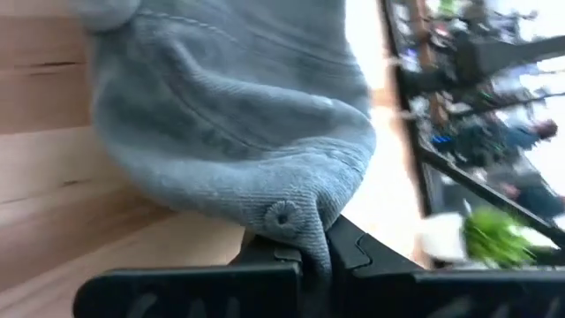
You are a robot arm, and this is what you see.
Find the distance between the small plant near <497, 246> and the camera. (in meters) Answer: approx. 0.466 meters
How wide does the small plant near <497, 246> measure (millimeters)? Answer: approx. 119 millimeters
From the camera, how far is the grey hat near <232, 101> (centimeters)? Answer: approx. 10.5 centimeters
